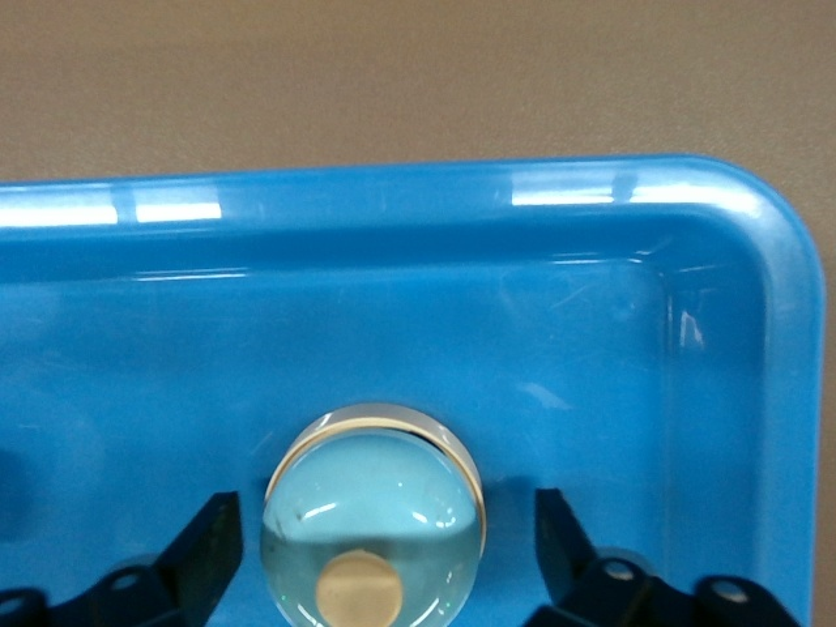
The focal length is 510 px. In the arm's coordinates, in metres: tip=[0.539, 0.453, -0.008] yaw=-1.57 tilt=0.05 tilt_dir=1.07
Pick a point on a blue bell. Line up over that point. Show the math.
Blue bell: pixel (372, 512)
Going straight down, the gripper lands at: (387, 499)
Error right in the image ≈ 0.001 m
Error up in the image ≈ 0.017 m (as if seen from straight overhead; perspective puts the point's pixel below the landing spot)
Image right, in the arm's axes = (cos(yaw), sin(yaw)) = (cos(-1.57), sin(-1.57)) = (0.001, -1.000)
Image up, in the arm's axes = (-sin(yaw), cos(yaw)) = (1.000, 0.001)
Move = error right × image right + error up × image up = 0.001 × (0.001, -1.000) + 0.017 × (1.000, 0.001) = (0.017, -0.001) m
New position = tip + move = (0.539, 0.453) + (0.017, -0.001) = (0.556, 0.452) m
Length of the move = √(0.017² + (-0.001)²) = 0.017 m
Lined up already (within 0.02 m)? 0.017 < 0.02, so yes
